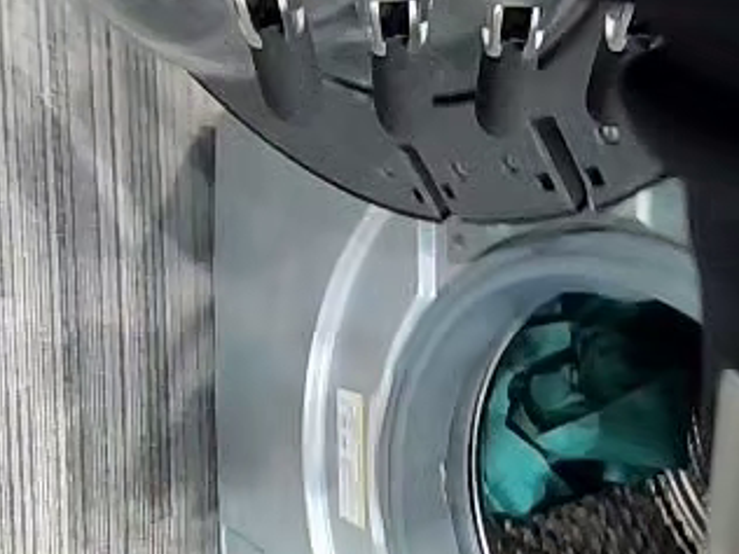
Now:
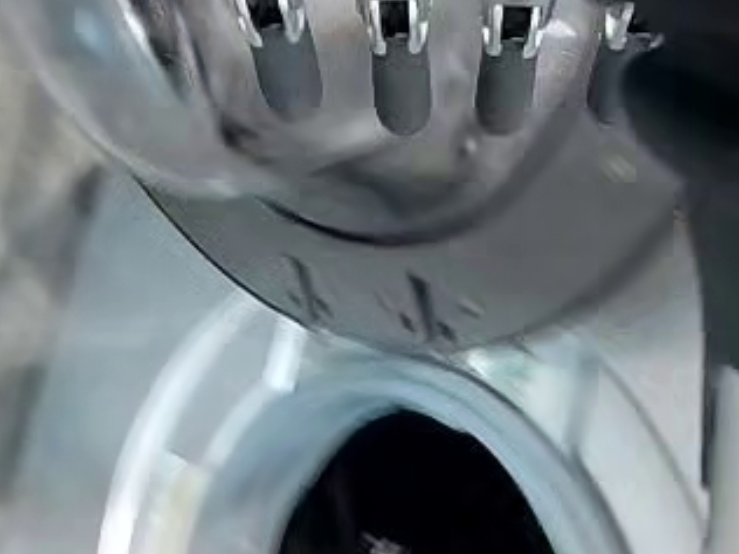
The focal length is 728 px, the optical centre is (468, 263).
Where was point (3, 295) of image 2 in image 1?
[156, 270]
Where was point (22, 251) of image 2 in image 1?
[161, 225]
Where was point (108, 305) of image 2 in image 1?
[254, 259]
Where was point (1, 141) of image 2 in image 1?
[114, 122]
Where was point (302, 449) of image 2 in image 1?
[473, 359]
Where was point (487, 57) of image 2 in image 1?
on the gripper
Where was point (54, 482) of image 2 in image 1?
[251, 438]
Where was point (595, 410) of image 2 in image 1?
out of view
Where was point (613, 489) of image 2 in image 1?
out of view
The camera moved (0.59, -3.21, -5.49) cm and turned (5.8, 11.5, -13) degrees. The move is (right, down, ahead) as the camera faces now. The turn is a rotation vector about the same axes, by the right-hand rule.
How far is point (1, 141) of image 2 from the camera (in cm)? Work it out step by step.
In image 1: (114, 122)
Lens distortion: small
Without the rotation = (114, 122) rotated by (-5.8, -11.5, 13) degrees = (-38, 83)
Shift in y = 83 - 141 = -58 px
Pixels from centre = 83 - 263 = -180 px
Depth = (focal length × move down - pixels from centre × move ahead) / shift = (728 × (-3.21) - (-180) × (-5.49)) / (-58) = (-2336.88 - 988.2) / (-58) = -3325.08 / (-58) = 57.3 cm
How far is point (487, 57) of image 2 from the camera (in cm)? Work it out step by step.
In image 1: it moves with the camera, so can't triangulate
Estimated depth ≈ 16.6 cm
